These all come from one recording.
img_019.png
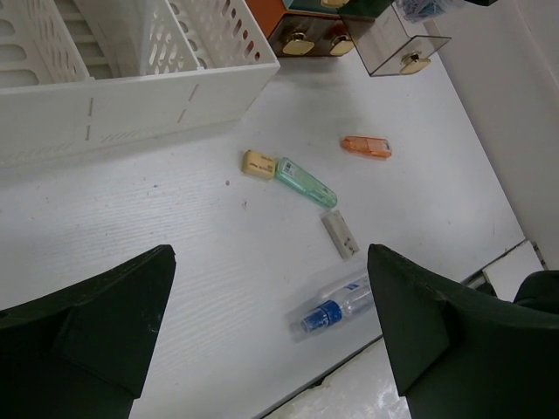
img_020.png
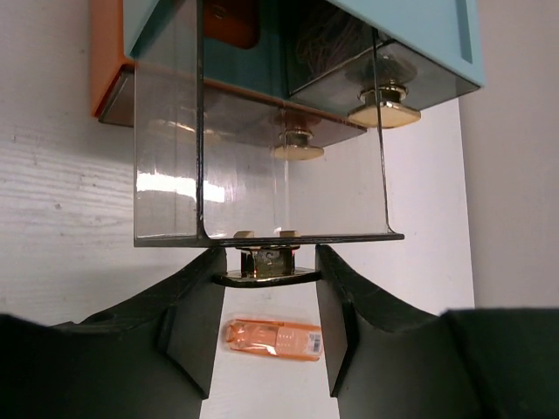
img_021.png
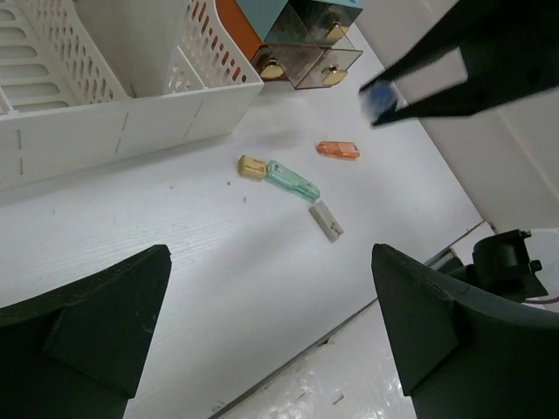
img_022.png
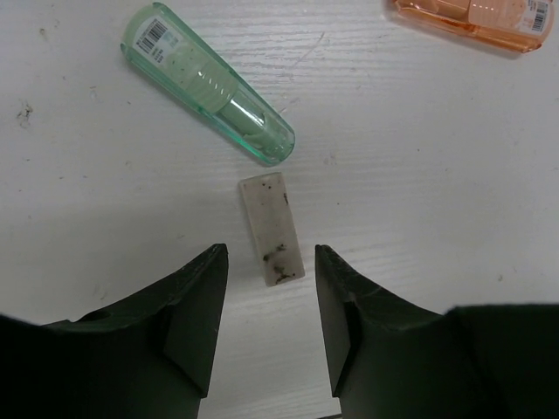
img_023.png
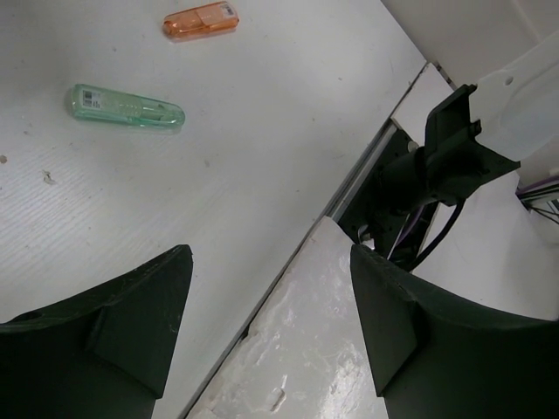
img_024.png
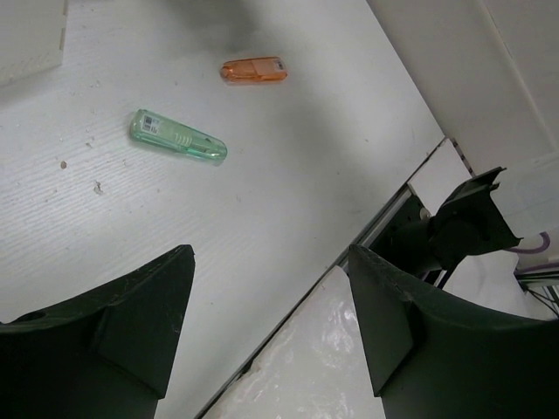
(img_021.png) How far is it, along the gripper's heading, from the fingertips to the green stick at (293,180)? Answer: 0.237 metres
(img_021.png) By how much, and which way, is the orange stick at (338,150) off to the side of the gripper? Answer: Right 0.097 metres
